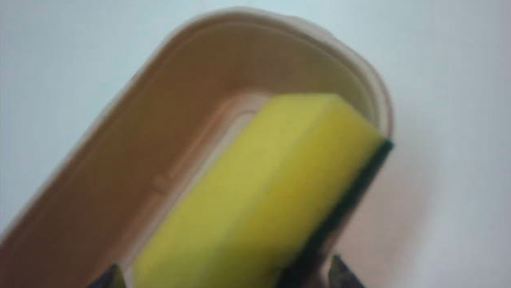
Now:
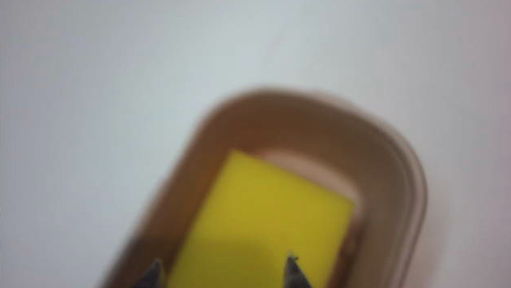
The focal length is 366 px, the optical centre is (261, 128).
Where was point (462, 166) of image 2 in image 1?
[423, 77]
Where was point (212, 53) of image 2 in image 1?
[156, 10]
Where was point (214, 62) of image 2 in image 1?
[158, 19]
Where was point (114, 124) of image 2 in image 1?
[62, 93]
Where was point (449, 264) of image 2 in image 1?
[417, 178]
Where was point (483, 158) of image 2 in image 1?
[446, 65]
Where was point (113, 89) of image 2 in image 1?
[60, 61]
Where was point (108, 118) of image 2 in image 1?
[55, 89]
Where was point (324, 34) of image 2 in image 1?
out of view
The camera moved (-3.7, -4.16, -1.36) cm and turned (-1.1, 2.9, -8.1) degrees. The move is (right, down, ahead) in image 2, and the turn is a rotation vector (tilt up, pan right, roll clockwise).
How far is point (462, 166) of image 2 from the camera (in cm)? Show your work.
Same point in image 1: (423, 77)
Lens distortion: small
Without the rotation = (423, 77) rotated by (1.1, -2.9, 8.1) degrees = (408, 93)
Parallax in y = 93 - 166 = -73 px
Pixels from centre = 93 - 128 = -35 px
Depth = (focal length × move down - pixels from centre × move ahead) / parallax = (366 × (-4.16) - (-35) × (-1.36)) / (-73) = (-1522.56 - 47.6) / (-73) = -1570.16 / (-73) = 21.5 cm
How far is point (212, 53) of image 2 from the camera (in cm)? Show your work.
Same point in image 1: (156, 10)
Lens distortion: small
Without the rotation = (156, 10) rotated by (1.1, -2.9, 8.1) degrees = (154, -15)
Parallax in y = -15 - 53 = -68 px
Pixels from centre = -15 - 128 = -143 px
Depth = (focal length × move down - pixels from centre × move ahead) / parallax = (366 × (-4.16) - (-143) × (-1.36)) / (-68) = (-1522.56 - 194.48) / (-68) = -1717.04 / (-68) = 25.3 cm
